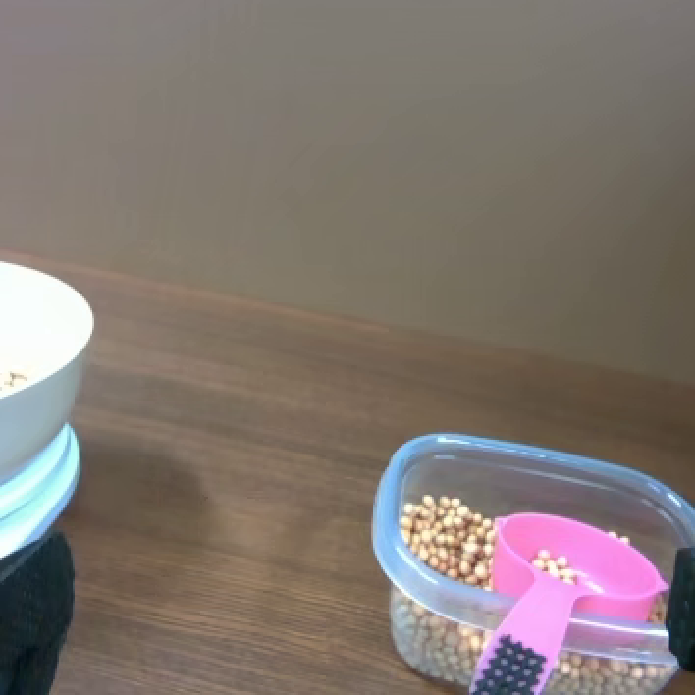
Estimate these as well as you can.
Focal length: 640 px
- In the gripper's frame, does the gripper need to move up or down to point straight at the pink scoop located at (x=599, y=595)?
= down
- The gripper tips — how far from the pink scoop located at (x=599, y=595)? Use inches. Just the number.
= 7.6
